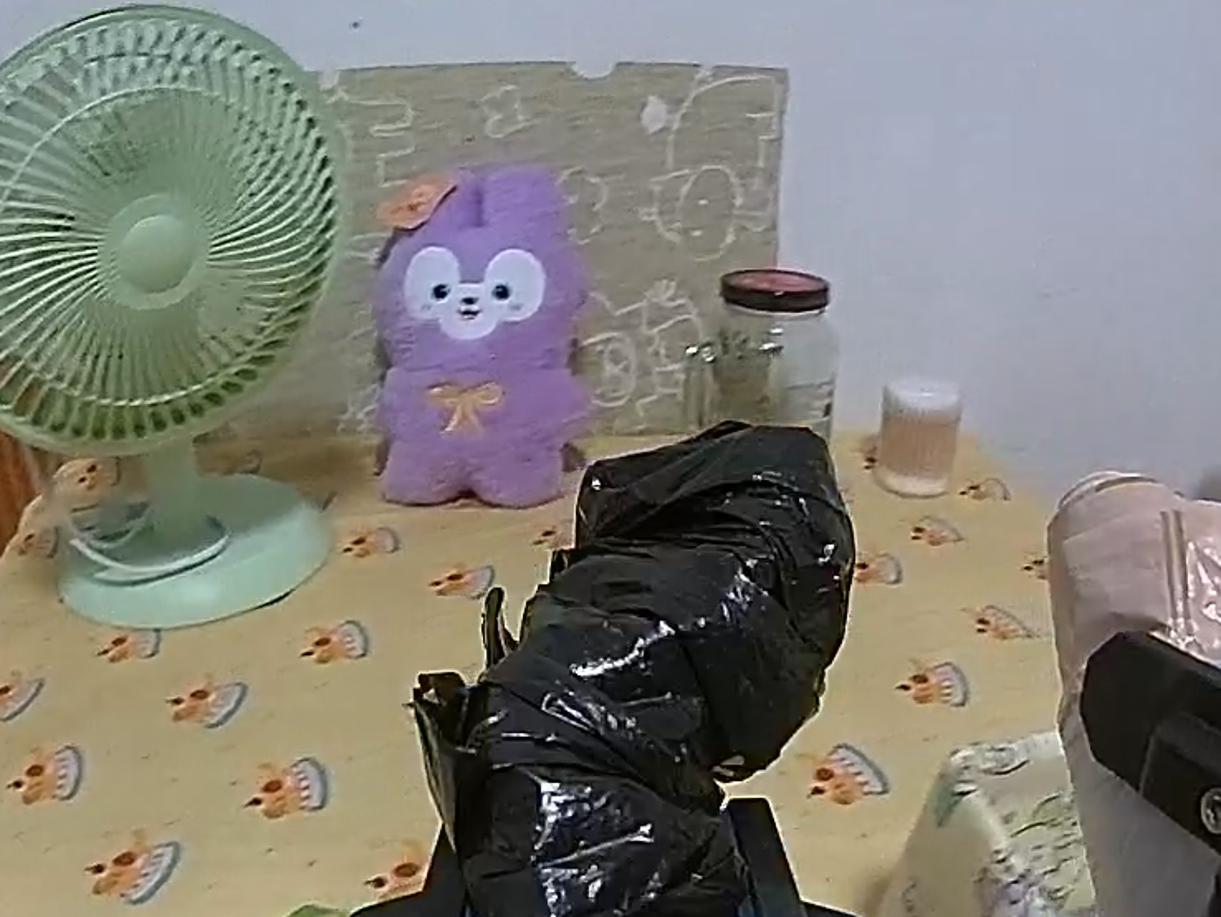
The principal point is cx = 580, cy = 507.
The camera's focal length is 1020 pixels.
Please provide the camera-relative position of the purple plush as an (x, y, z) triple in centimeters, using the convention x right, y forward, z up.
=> (-7.4, 63.2, 16.9)
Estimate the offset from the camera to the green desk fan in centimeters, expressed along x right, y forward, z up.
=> (-20.5, 39.7, 15.6)
